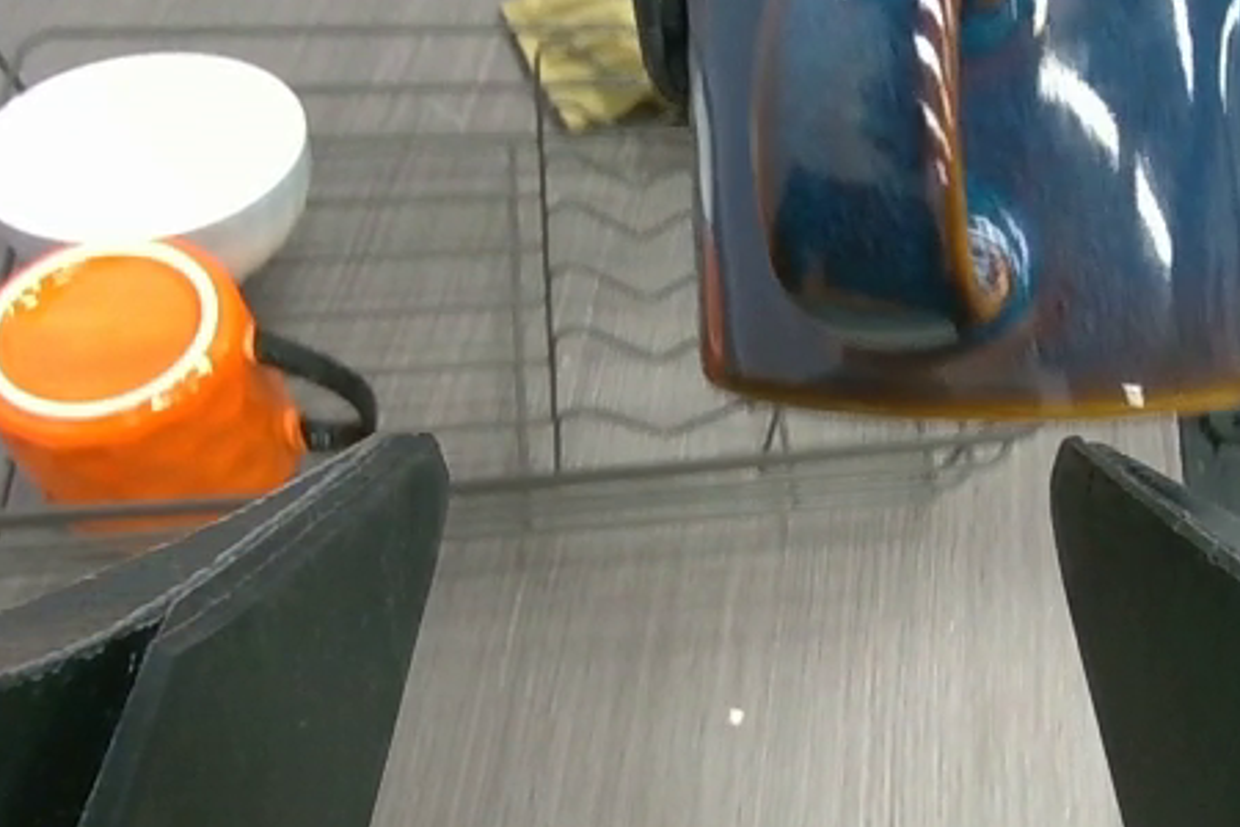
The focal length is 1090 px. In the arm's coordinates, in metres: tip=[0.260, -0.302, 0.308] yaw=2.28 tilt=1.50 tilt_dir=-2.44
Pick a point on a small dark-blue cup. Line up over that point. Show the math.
Small dark-blue cup: pixel (990, 48)
Going straight down, the gripper lands at: (746, 461)
Offset right in the image ~ 0.014 m
Offset up in the image ~ 0.000 m
Image right, in the arm's axes = (cos(yaw), sin(yaw)) = (cos(2.28), sin(2.28)) = (-0.651, 0.759)
Image up, in the arm's axes = (-sin(yaw), cos(yaw)) = (-0.759, -0.651)
Move = offset right * image right + offset up * image up = 0.014 * (-0.651, 0.759) + 0.000 * (-0.759, -0.651) = (-0.009, 0.011) m
Goal = tip + move = (0.260, -0.302) + (-0.009, 0.011) = (0.251, -0.291) m
Length of the move = sqrt((-0.009)**2 + 0.011**2) = 0.014 m
Lined up to begin with (within 0.02 m)? 0.014 < 0.02, so yes
